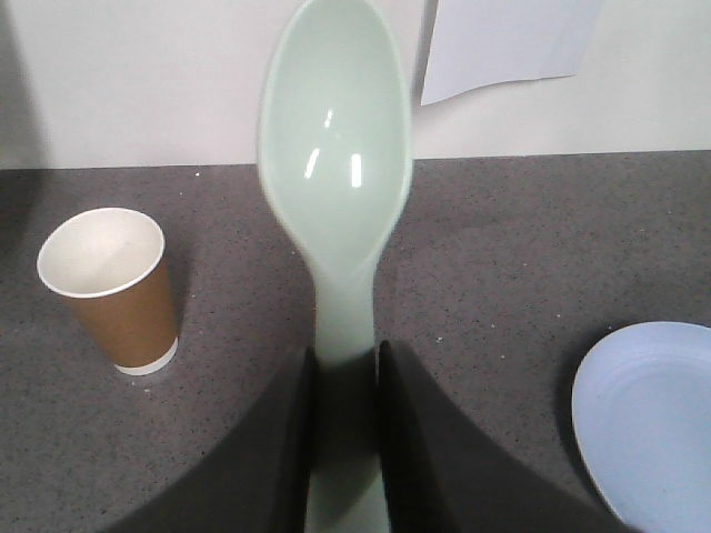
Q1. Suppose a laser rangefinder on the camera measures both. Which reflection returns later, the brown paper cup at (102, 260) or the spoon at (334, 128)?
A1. the brown paper cup

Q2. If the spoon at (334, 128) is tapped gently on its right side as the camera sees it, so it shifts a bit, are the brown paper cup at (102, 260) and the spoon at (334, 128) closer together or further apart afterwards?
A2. closer together

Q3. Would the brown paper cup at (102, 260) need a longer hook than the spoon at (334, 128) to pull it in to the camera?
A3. yes

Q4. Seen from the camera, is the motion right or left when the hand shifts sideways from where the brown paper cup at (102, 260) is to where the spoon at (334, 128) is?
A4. right

